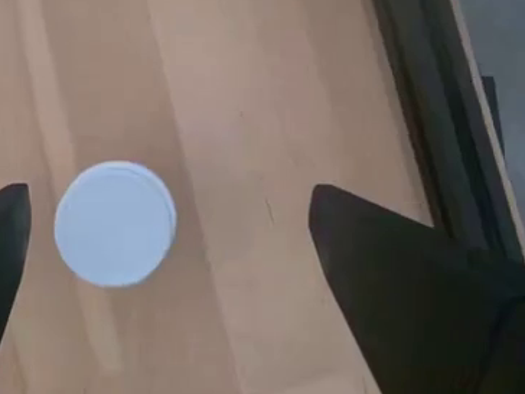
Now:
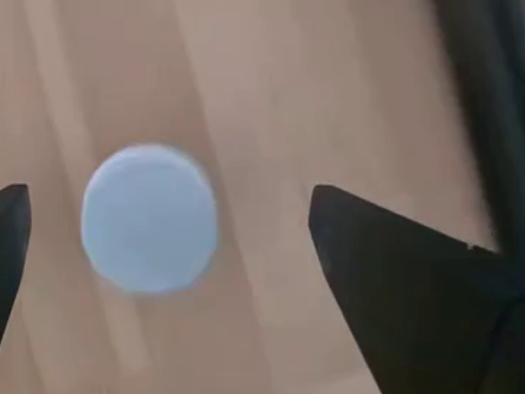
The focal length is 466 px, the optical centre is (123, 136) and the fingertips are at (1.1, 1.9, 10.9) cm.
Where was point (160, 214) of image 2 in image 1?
[123, 218]
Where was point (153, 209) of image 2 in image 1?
[116, 214]
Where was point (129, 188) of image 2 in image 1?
[96, 194]
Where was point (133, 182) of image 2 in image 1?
[100, 189]
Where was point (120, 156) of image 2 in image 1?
[94, 169]
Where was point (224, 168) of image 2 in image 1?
[196, 184]
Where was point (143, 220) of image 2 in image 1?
[108, 222]
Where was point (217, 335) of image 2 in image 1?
[187, 339]
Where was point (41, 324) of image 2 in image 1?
[25, 323]
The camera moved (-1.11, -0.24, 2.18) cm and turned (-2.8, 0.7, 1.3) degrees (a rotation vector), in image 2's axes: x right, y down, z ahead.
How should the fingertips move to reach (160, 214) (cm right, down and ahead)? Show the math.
Match in image 1: (123, 218)
Lens distortion: small
Corrected for the turn = (123, 218) rotated by (2.8, -0.7, -1.3) degrees = (119, 195)
Disparity in x = 119 - 160 = -41 px
Pixels from centre = 119 - 123 = -4 px
Depth = (focal length · move right - pixels from centre · move ahead) / disparity = (466 · (-1.11) - (-4) · 2.18) / (-41) = (-517.26 - (-8.72)) / (-41) = -508.54 / (-41) = 12.4 cm
Right of the camera = (x - centre x) · depth / focal length = (160 - 123) · 12.4 / 466 = 1.0 cm
Down from the camera = (y - centre y) · depth / focal length = (214 - 136) · 12.4 / 466 = 2.1 cm
From the fingertips = (right, down, depth) - fingertips = (1.0, 2.1, 12.4) - (1.1, 1.9, 10.9) = (-0.1, 0.2, 1.5) cm
If I closed now, would that point be between the fingertips? maybe
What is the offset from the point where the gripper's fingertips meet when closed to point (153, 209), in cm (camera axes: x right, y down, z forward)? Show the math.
Match in image 1: (116, 214)
Lens distortion: small
Corrected for the turn = (116, 214) rotated by (2.8, -0.7, -1.3) degrees = (112, 191)
Disparity in x = 112 - 153 = -41 px
Pixels from centre = 112 - 123 = -11 px
Depth = (focal length · move right - pixels from centre · move ahead) / disparity = (466 · (-1.11) - (-11) · 2.18) / (-41) = (-517.26 - (-23.98)) / (-41) = -493.28 / (-41) = 12.0 cm
Right of the camera = (x - centre x) · depth / focal length = (153 - 123) · 12.0 / 466 = 0.8 cm
Down from the camera = (y - centre y) · depth / focal length = (209 - 136) · 12.0 / 466 = 1.9 cm
From the fingertips = (right, down, depth) - fingertips = (0.8, 1.9, 12.0) - (1.1, 1.9, 10.9) = (-0.3, 0.0, 1.1) cm
If I closed now, would that point be between the fingertips? maybe
